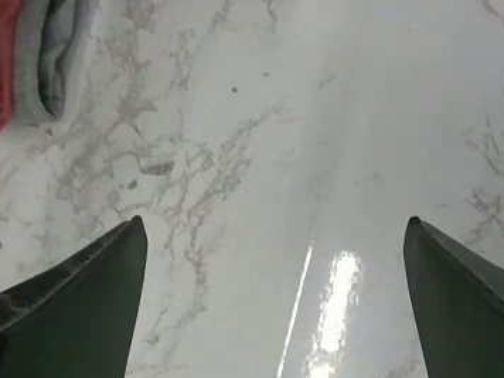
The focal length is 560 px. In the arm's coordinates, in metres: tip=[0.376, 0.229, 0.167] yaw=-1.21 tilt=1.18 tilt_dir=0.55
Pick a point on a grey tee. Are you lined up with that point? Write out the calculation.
Grey tee: pixel (50, 31)
Spot straight below the gripper: (400, 273)
Gap right in the image: about -0.235 m
Gap up in the image: about 0.178 m
Image right, in the arm's axes = (cos(yaw), sin(yaw)) = (cos(-1.21), sin(-1.21)) = (0.353, -0.936)
Image up, in the arm's axes = (-sin(yaw), cos(yaw)) = (0.936, 0.353)
Move = gap right * image right + gap up * image up = -0.235 * (0.353, -0.936) + 0.178 * (0.936, 0.353) = (0.084, 0.283) m
Target = tip + move = (0.376, 0.229) + (0.084, 0.283) = (0.460, 0.512) m
Distance to move = sqrt(0.084^2 + 0.283^2) = 0.295 m
Lined up (within 0.02 m)? 0.295 >= 0.02, so no
